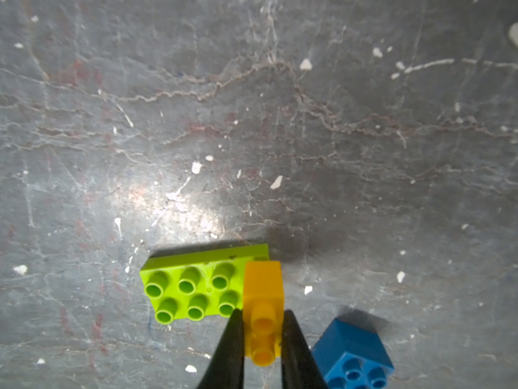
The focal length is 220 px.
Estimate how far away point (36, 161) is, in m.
0.096
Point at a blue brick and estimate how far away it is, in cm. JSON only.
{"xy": [352, 358], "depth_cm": 11.5}
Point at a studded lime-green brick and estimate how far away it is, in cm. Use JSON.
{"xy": [192, 284], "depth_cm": 10.3}
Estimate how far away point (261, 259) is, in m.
0.105
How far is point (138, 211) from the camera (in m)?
0.105
